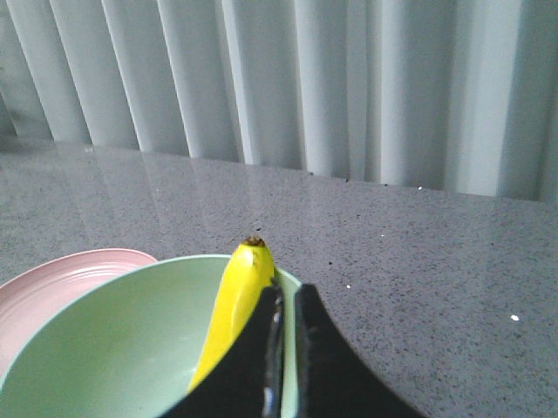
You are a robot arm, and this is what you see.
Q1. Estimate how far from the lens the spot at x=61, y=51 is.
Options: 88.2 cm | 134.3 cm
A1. 88.2 cm

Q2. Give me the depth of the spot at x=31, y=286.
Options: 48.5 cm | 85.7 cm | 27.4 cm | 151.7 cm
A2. 48.5 cm

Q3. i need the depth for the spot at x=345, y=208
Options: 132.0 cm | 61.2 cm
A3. 61.2 cm

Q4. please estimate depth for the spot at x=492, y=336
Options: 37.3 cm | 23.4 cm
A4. 37.3 cm

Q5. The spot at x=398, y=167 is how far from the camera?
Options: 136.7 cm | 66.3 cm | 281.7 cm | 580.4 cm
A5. 66.3 cm

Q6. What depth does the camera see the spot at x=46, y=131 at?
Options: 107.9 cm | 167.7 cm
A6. 107.9 cm

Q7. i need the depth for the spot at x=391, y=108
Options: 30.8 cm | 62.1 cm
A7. 62.1 cm

